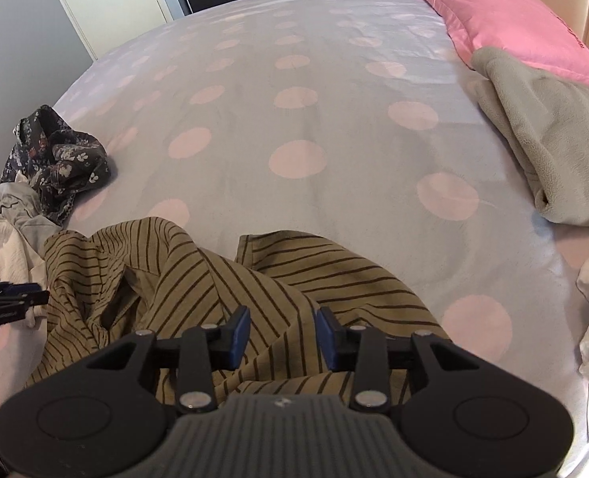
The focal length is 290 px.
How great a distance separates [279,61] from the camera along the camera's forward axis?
52.3 cm

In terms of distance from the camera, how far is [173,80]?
585 millimetres

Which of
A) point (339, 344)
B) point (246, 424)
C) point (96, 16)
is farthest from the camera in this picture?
point (96, 16)

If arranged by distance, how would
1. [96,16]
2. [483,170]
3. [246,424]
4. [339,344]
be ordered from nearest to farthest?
[246,424], [339,344], [483,170], [96,16]

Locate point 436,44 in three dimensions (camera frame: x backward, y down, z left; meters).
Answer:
(-0.497, -0.427, -0.317)

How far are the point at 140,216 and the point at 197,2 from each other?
7.373 feet

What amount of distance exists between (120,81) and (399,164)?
2.824ft

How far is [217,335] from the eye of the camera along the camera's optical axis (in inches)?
3.56

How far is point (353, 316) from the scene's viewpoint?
0.230m

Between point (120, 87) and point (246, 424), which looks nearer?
point (246, 424)

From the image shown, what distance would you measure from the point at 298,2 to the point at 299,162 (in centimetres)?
86.2

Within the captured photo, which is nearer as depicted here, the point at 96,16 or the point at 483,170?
the point at 483,170

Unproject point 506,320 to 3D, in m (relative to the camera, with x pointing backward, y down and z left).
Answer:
(-0.213, 0.074, -0.193)

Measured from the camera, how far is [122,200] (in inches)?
14.99

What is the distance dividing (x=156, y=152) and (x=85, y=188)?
135 millimetres

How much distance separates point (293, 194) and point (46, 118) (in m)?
0.473

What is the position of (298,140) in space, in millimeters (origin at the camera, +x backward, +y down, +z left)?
(-377, -129, -6)

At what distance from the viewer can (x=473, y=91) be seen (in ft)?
1.273

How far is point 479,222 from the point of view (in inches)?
10.59

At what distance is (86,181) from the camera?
382mm

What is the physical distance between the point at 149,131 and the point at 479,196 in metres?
0.527

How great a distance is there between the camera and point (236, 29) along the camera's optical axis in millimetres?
717
